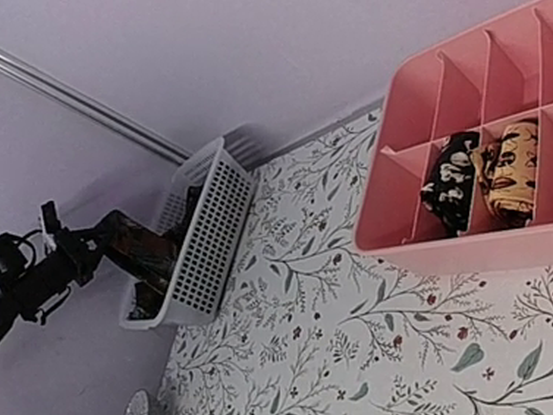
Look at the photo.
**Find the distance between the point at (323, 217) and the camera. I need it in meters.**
I'd estimate 0.680 meters.

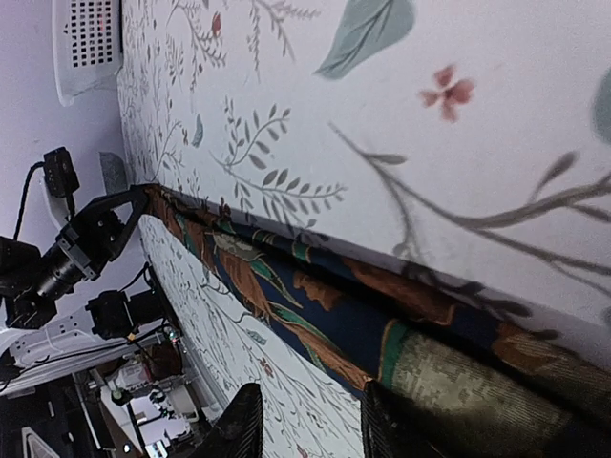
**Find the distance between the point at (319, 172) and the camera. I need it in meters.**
I'd estimate 0.093 meters.

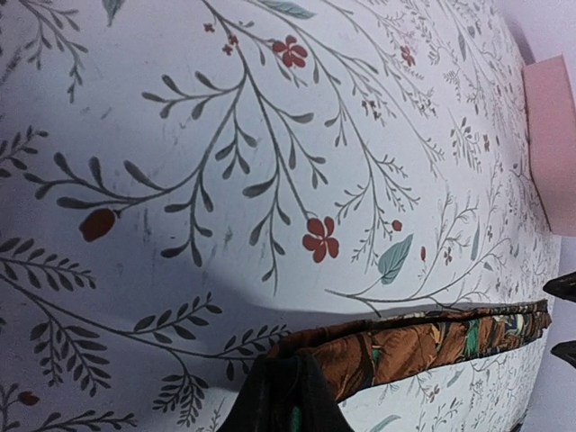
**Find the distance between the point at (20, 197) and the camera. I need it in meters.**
I'd estimate 0.062 meters.

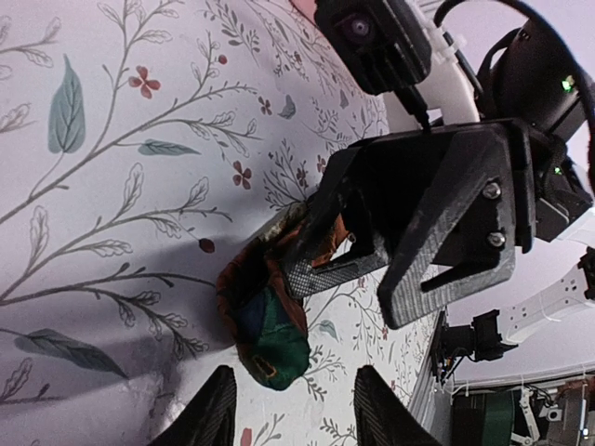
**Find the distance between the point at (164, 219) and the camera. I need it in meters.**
I'd estimate 0.105 meters.

